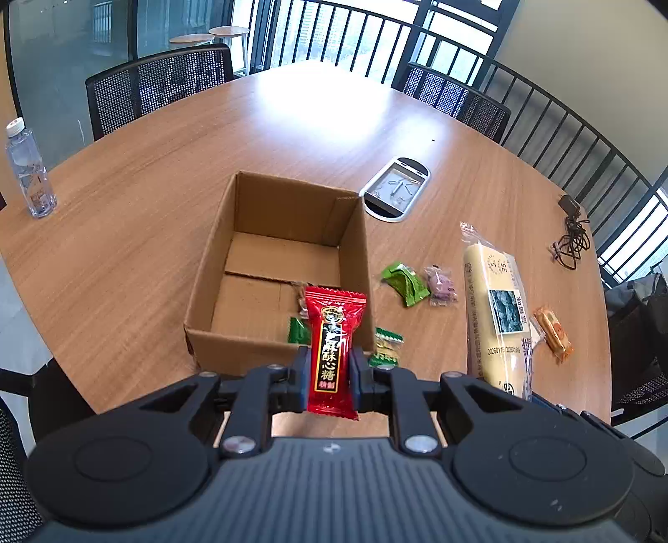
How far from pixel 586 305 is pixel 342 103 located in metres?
0.811

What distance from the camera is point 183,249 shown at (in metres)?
0.385

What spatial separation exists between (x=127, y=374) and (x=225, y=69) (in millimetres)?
911

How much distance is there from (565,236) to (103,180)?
105.9 centimetres

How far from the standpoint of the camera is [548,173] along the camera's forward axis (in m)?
1.464

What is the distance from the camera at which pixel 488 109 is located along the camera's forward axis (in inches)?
37.67

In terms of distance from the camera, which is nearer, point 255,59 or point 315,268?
point 315,268

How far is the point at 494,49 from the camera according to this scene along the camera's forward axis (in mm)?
1249

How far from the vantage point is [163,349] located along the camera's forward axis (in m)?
0.302

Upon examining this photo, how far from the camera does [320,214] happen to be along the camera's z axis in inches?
15.45

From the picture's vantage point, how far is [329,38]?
5.308ft

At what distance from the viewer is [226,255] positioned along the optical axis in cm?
37.0

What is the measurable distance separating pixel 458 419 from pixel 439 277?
0.372 m

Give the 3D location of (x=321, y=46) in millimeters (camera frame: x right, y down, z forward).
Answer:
(-61, -1591, 1689)

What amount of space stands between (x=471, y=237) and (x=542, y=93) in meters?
1.448

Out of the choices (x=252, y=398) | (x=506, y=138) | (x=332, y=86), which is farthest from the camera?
(x=506, y=138)

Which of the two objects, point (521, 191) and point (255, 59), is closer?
point (521, 191)

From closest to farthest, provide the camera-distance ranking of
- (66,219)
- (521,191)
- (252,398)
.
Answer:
(252,398)
(66,219)
(521,191)

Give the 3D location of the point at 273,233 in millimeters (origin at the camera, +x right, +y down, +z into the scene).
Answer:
(-77, -64, 413)

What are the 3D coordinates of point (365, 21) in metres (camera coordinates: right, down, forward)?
(0.221, -1.605, 1.426)

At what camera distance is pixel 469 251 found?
0.631 feet

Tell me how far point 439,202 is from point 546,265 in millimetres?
281

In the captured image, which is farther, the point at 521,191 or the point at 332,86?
the point at 332,86
